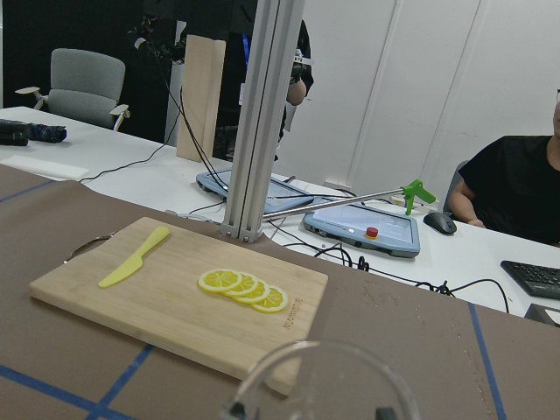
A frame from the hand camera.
Operator: In the actual world, the spot at pixel (146, 228) is how far from the spot at pixel (2, 332) in cm?
Robot: approx. 25.9cm
Operator: In the actual world, the spot at pixel (428, 87) is how far from the spot at pixel (379, 201) in cm?
Robot: approx. 134.5cm
Operator: In the actual world, the spot at pixel (111, 193) is how far from the spot at pixel (528, 263) in cm?
Robot: approx. 113.3cm
Operator: The spot at pixel (2, 332) — depth in cm?
Robot: approx. 43.3cm
Operator: Please identify which of the spot at pixel (379, 201) and the spot at pixel (146, 228) is nearest the camera.
Robot: the spot at pixel (146, 228)
Operator: What's the camera's distance to the spot at pixel (428, 87) in cm?
Robot: approx. 232.7cm
Operator: Order the spot at pixel (528, 263) and the spot at pixel (90, 303) by distance to the camera: which is closest?
Robot: the spot at pixel (90, 303)
